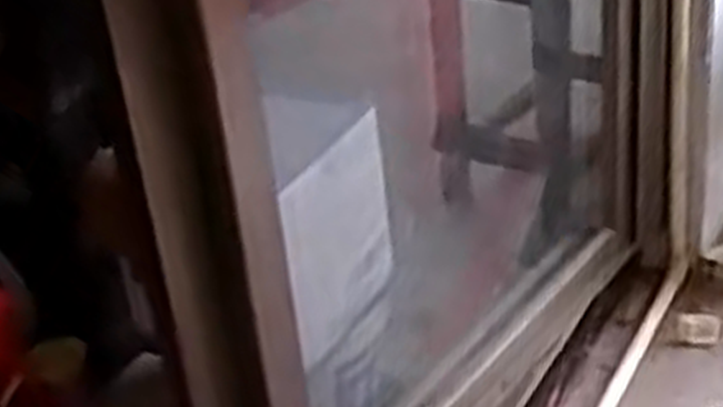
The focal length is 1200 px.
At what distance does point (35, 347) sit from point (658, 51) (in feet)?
2.576

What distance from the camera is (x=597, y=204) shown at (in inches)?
59.92

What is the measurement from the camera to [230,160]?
884 mm

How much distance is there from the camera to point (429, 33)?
171.5 cm

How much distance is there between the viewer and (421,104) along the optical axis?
1747mm

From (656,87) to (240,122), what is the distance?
0.725m

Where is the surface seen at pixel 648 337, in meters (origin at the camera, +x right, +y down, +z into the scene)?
(0.361, 0.169, 1.486)

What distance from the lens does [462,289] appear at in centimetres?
154.8

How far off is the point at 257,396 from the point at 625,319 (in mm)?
696

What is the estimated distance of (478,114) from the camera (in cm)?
181.7

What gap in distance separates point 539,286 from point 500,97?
0.506m

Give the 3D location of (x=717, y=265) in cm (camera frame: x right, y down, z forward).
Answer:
(47.0, 8.2, 154.9)

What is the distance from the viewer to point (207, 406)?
0.990 m

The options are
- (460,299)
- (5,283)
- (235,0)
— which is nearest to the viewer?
(235,0)

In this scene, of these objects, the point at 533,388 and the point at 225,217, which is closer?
the point at 225,217

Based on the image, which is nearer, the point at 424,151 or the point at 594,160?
the point at 594,160

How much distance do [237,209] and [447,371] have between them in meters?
0.470

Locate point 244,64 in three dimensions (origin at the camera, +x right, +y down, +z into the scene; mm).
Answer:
(-84, -100, 867)

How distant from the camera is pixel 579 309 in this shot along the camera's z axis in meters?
1.429

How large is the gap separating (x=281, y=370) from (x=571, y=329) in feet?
1.721

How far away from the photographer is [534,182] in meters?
1.512

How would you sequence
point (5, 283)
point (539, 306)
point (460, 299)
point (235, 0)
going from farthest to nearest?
point (460, 299) > point (539, 306) > point (5, 283) > point (235, 0)

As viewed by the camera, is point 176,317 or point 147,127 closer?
point 147,127
